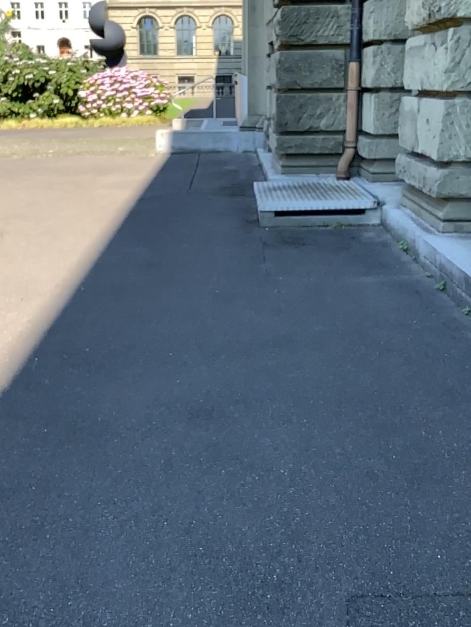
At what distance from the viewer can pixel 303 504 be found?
2975mm

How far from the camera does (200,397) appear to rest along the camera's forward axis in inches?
152

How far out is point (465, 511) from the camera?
2914mm

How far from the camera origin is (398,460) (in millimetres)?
3269

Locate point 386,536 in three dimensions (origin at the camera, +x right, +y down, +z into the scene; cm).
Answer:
(48, 70, 278)

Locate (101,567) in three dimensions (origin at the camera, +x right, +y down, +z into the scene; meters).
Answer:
(-0.40, 0.76, 2.62)

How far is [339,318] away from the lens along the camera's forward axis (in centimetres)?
486

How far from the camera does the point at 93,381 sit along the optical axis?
160 inches

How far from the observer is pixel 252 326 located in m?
4.77

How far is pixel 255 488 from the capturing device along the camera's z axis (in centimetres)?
308

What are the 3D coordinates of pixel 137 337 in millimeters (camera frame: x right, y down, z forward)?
(-535, 132, 4631)

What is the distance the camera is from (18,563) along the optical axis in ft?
8.66
